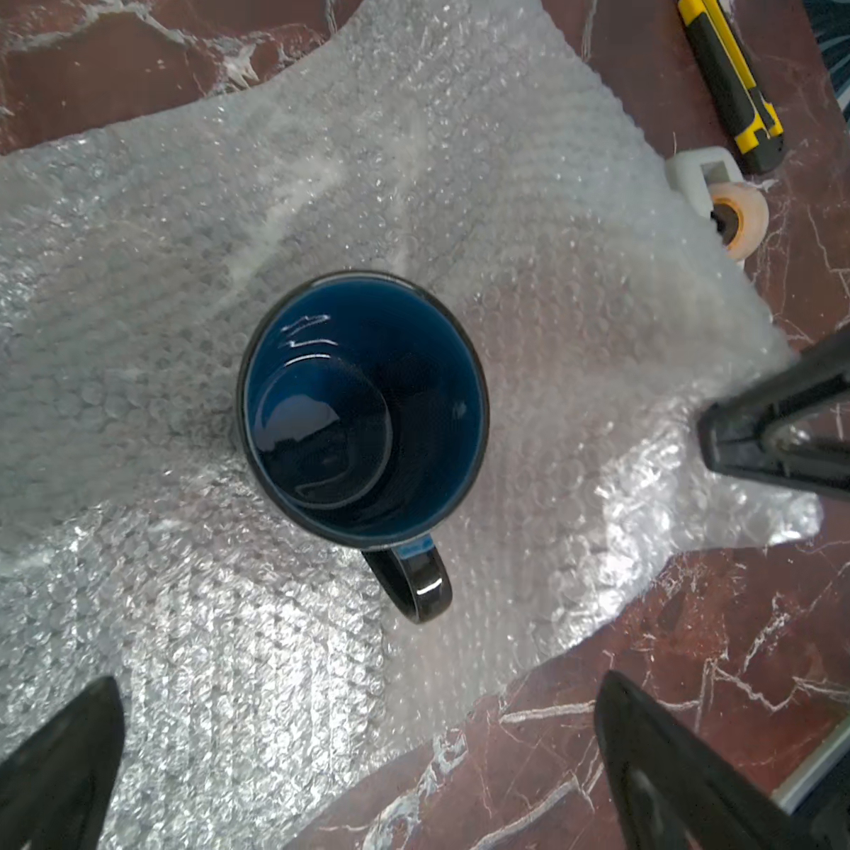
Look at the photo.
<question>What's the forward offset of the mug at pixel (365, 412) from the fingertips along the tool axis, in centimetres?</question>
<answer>15.8 centimetres</answer>
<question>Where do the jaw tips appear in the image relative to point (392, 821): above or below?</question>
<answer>above</answer>
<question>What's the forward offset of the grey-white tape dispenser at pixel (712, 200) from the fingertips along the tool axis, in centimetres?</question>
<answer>25.3 centimetres</answer>
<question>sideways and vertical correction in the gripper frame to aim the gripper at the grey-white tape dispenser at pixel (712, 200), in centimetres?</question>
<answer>21.6 centimetres to the right / 7.1 centimetres up</answer>
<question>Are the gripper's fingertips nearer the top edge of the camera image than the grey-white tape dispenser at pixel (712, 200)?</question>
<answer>nope</answer>
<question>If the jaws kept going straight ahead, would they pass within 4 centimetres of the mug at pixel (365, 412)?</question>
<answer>yep</answer>
